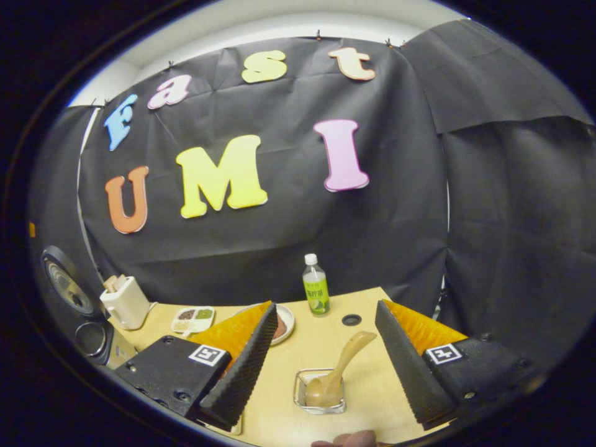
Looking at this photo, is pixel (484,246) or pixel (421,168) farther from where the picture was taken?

Pixel (421,168).

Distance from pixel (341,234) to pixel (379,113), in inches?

23.7 in.

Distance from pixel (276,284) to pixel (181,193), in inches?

22.1 in.

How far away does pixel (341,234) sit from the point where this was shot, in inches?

28.6 in.

